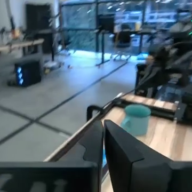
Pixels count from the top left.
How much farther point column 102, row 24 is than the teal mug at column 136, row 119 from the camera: 386 cm.
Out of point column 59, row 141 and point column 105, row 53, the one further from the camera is point column 105, row 53.
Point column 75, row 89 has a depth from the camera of 336 cm.
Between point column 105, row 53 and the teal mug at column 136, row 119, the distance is 488 cm.
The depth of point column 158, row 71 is 50 cm.
